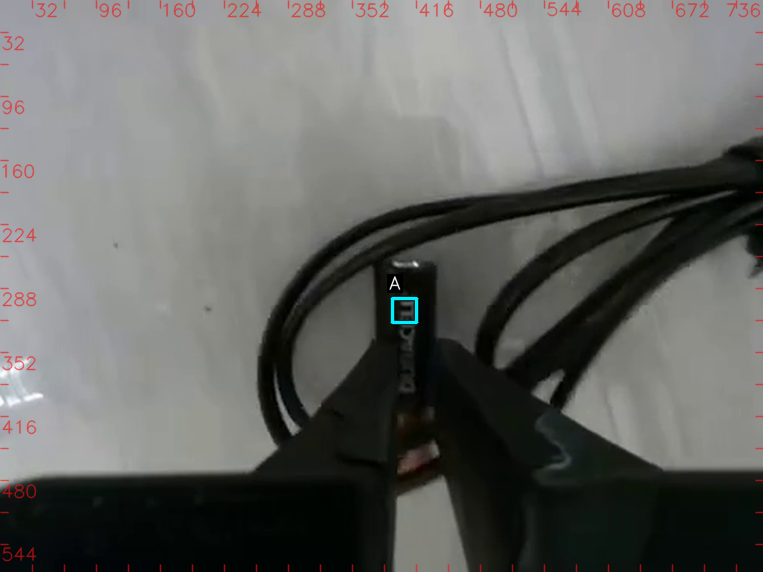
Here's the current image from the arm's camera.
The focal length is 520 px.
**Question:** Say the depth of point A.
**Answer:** 116 millimeters

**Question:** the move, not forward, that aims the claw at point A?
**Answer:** 3 millimeters to the left and 10 millimeters up

